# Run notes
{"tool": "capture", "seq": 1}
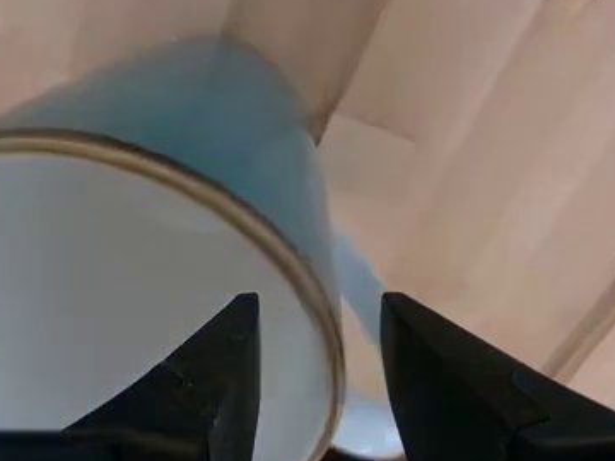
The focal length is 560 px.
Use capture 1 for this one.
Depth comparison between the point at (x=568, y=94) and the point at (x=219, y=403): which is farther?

the point at (x=568, y=94)

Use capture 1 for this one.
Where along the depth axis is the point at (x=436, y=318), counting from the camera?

0.094 metres

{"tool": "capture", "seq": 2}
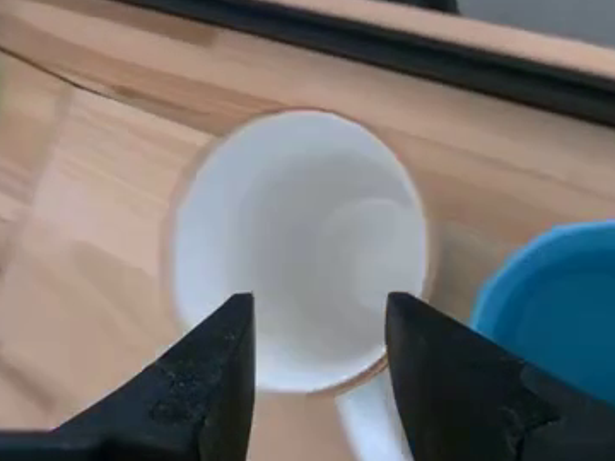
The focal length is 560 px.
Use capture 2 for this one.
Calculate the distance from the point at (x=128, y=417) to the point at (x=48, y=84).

0.468 metres

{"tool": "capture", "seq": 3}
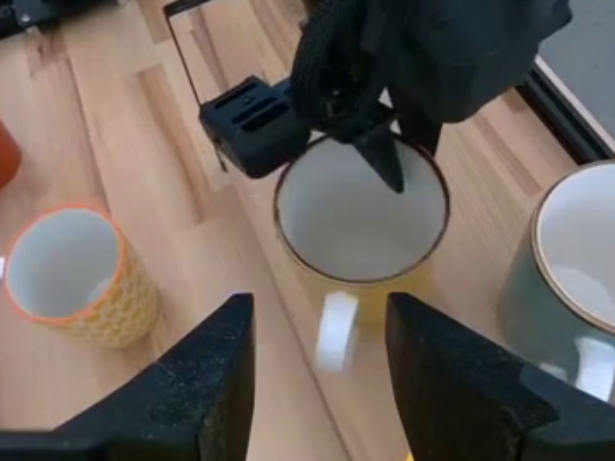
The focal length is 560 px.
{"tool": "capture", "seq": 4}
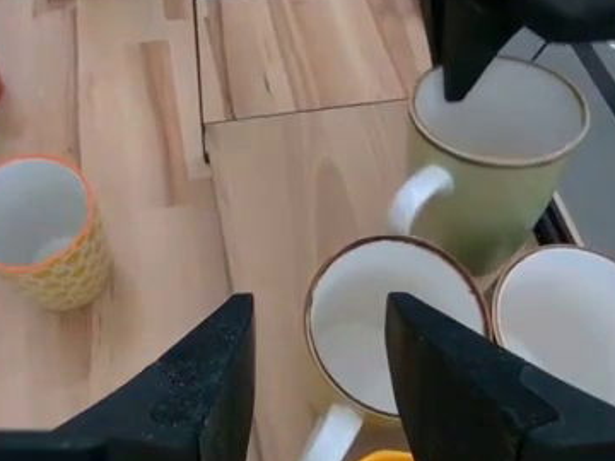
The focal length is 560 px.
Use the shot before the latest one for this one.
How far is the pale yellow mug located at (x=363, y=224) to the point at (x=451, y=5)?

0.126 metres

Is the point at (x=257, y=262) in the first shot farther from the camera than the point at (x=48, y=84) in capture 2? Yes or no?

no

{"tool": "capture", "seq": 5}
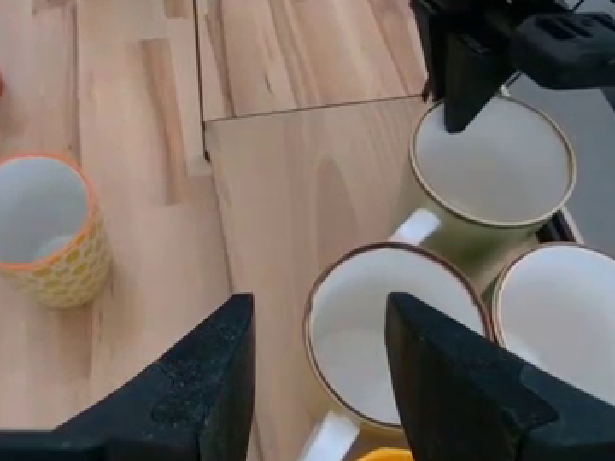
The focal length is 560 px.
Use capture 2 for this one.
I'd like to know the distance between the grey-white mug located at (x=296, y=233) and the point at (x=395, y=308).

0.097 metres

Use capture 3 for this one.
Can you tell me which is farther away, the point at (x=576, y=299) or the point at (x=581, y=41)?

the point at (x=581, y=41)

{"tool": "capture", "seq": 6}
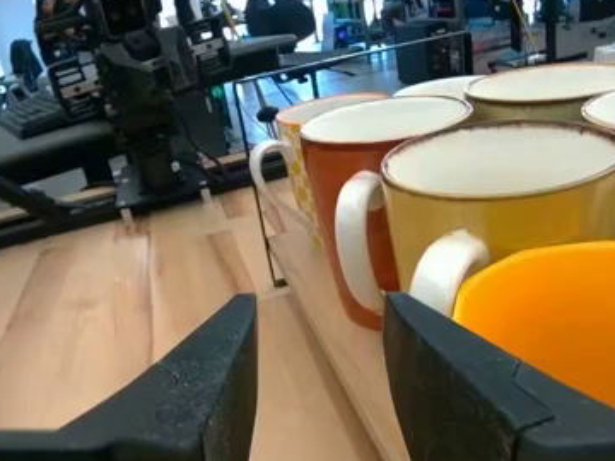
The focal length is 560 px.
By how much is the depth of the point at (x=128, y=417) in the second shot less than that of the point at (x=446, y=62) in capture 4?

0.263 metres

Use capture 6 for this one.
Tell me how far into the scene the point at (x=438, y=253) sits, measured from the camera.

0.194 metres

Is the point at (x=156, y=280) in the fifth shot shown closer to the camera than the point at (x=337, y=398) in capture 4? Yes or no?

no

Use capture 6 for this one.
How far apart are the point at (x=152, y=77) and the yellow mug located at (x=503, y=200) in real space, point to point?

0.424 metres

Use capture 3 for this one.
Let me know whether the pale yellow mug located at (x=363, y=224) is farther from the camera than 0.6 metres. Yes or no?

no

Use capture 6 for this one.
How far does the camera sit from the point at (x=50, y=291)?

0.560 metres

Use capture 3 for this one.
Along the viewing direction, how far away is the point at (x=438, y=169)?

0.302 metres

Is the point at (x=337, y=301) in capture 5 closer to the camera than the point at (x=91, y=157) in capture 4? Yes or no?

yes

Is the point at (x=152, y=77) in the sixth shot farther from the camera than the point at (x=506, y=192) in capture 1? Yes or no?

yes

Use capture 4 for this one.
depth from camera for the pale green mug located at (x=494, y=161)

0.298 metres

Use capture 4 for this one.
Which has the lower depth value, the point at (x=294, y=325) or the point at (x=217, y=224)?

the point at (x=294, y=325)

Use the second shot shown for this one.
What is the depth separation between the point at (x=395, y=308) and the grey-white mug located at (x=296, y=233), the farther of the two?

0.094 metres

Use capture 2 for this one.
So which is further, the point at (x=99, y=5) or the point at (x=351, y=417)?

the point at (x=99, y=5)

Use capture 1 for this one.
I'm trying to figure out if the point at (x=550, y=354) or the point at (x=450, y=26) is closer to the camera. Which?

the point at (x=450, y=26)

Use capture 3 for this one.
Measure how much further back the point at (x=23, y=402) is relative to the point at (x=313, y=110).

0.189 metres

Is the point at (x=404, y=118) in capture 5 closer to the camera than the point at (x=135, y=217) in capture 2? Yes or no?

no

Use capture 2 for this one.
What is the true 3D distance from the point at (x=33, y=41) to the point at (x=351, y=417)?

0.446 metres

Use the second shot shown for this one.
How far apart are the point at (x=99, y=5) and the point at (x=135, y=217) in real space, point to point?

0.212 metres

